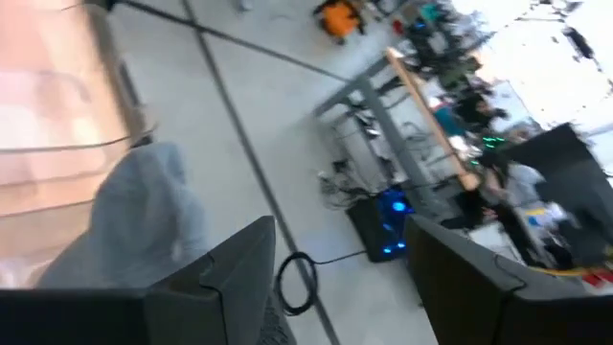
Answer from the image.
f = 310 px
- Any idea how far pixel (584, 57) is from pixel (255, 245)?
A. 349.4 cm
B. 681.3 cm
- A.
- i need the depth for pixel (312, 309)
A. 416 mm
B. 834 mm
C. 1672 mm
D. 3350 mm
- C.
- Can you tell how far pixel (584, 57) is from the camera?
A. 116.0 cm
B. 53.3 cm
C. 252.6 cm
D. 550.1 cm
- C.
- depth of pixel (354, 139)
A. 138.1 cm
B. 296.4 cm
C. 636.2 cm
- B.
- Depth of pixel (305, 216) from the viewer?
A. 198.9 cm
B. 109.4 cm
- A.
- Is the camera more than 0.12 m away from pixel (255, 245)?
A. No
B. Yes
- A.
